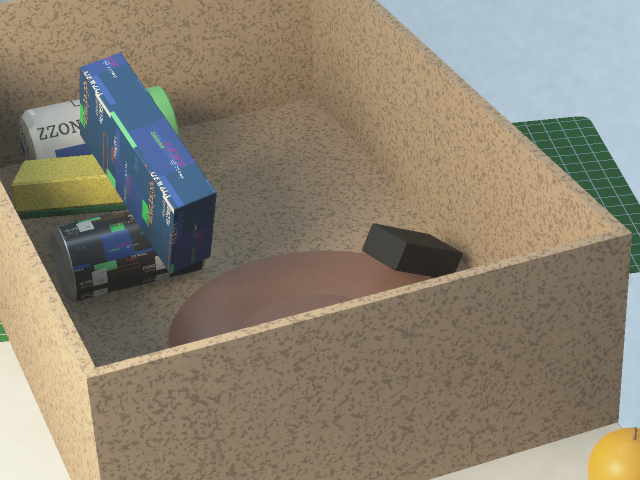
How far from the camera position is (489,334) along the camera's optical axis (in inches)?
47.11

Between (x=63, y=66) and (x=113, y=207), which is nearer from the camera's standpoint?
(x=113, y=207)

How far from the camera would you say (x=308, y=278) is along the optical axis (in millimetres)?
1453

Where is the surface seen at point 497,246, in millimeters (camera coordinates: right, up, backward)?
(147, -5, -1407)

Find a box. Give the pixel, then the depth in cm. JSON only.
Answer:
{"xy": [411, 251], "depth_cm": 140.7}

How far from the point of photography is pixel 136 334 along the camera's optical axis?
140.9 centimetres

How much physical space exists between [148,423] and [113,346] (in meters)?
0.29

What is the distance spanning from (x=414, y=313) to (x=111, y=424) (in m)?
0.22

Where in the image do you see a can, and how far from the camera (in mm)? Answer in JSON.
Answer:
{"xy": [106, 256], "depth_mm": 1421}

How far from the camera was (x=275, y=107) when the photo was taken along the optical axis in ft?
5.71

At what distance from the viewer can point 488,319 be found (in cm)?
118.9

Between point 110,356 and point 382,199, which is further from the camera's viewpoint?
point 382,199

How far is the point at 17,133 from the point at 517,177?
0.55 metres

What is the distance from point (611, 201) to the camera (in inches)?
61.54

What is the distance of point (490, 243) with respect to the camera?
141.9 cm

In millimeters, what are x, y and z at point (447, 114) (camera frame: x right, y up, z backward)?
(108, 106, -1440)

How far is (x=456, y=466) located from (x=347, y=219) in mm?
362

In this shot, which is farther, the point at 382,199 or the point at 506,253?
the point at 382,199

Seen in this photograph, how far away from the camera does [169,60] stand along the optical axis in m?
1.67
